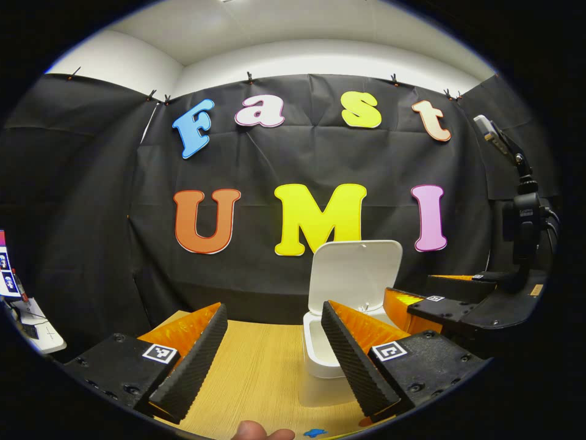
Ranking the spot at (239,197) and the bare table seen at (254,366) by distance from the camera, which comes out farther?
the spot at (239,197)
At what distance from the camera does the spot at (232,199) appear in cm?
68.6 centimetres
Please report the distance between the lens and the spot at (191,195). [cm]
69.0 centimetres
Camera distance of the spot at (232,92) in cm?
71.9 centimetres
